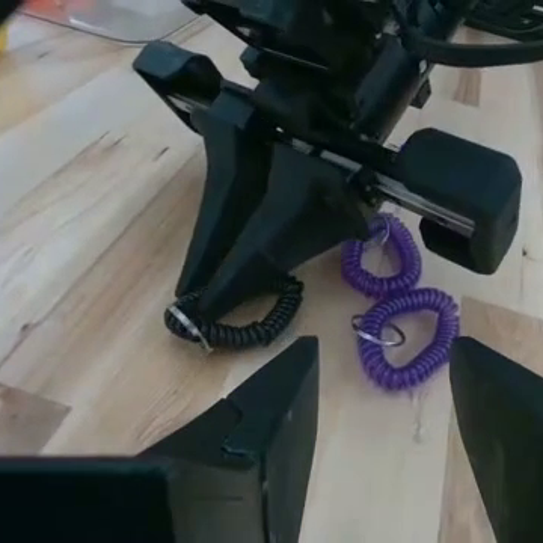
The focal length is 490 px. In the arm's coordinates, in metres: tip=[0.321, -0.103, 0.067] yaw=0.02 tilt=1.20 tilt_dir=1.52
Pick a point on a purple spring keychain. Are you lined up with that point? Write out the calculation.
Purple spring keychain: pixel (403, 299)
Spot straight below the gripper: (336, 506)
Error right in the picture ≈ 0.028 m
Error up in the picture ≈ 0.088 m
Picture right, in the arm's axes = (cos(yaw), sin(yaw)) = (cos(0.02), sin(0.02)) = (1.000, 0.020)
Picture up, in the arm's axes = (-sin(yaw), cos(yaw)) = (-0.020, 1.000)
Move = error right × picture right + error up × picture up = 0.028 × (1.000, 0.020) + 0.088 × (-0.020, 1.000) = (0.026, 0.089) m
Goal = tip + move = (0.321, -0.103) + (0.026, 0.089) = (0.347, -0.014) m
Distance to move = √(0.026² + 0.089²) = 0.093 m
Lined up (within 0.02 m)? 0.093 ≥ 0.02, so no
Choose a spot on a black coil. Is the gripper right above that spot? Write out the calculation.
Black coil: pixel (225, 337)
Spot straight below the gripper: (336, 506)
Error right in the picture ≈ -0.046 m
Error up in the picture ≈ 0.058 m
Picture right, in the arm's axes = (cos(yaw), sin(yaw)) = (cos(0.02), sin(0.02)) = (1.000, 0.020)
Picture up, in the arm's axes = (-sin(yaw), cos(yaw)) = (-0.020, 1.000)
Move = error right × picture right + error up × picture up = -0.046 × (1.000, 0.020) + 0.058 × (-0.020, 1.000) = (-0.047, 0.057) m
Goal = tip + move = (0.321, -0.103) + (-0.047, 0.057) = (0.274, -0.046) m
Distance to move = √((-0.047)² + 0.057²) = 0.074 m
Lined up (within 0.02 m)? 0.074 ≥ 0.02, so no
